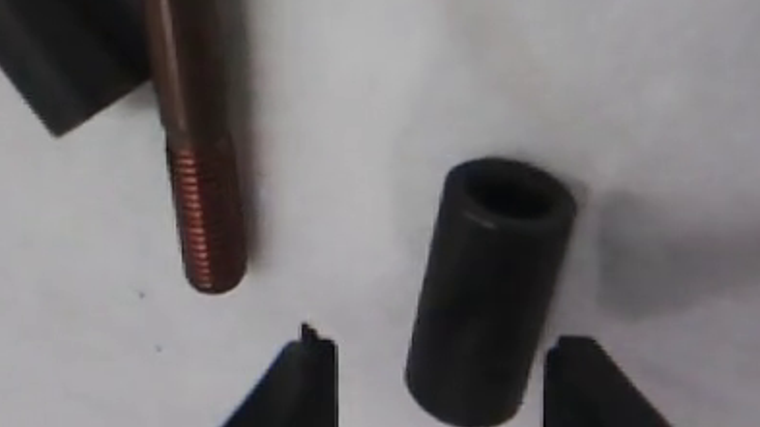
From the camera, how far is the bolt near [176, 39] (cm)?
Maybe 13.3 cm.
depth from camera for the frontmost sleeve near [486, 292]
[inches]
I'd estimate 5.0 in.
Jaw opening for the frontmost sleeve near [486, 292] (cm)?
1.8 cm or so.
